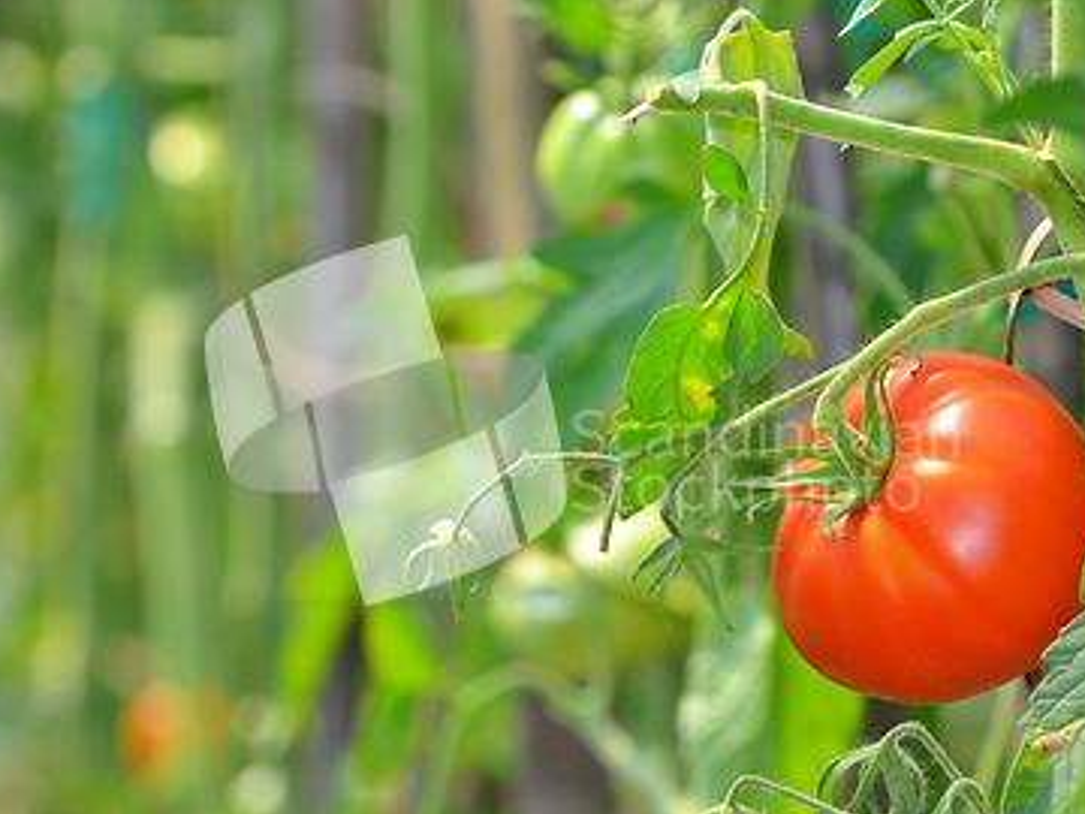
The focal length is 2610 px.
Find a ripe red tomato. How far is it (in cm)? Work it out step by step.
Location: (947, 538)
Opposite edges: (848, 685), (1044, 390)
Span in pixels = sqrt((1044 - 848)**2 + (685 - 390)**2) = 354 px
Real span ~ 7.9 cm
Depth = focal length * real span / span in pixels = 2610 * 7.9 / 354 = 58.2 cm
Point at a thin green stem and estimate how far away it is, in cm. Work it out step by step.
Location: (857, 131)
Opposite edges: (652, 91), (1041, 167)
Span in pixels = sqrt((1041 - 652)**2 + (167 - 91)**2) = 396 px
Real span ~ 8.4 cm
Depth = focal length * real span / span in pixels = 2610 * 8.4 / 396 = 55.4 cm
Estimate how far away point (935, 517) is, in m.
0.581
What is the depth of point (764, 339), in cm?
58.3
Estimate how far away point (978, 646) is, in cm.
58.7
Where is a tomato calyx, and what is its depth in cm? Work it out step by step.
Location: (857, 453)
Opposite edges: (830, 538), (887, 363)
Span in pixels = sqrt((887 - 830)**2 + (538 - 363)**2) = 184 px
Real span ~ 4.1 cm
Depth = focal length * real span / span in pixels = 2610 * 4.1 / 184 = 58.2 cm
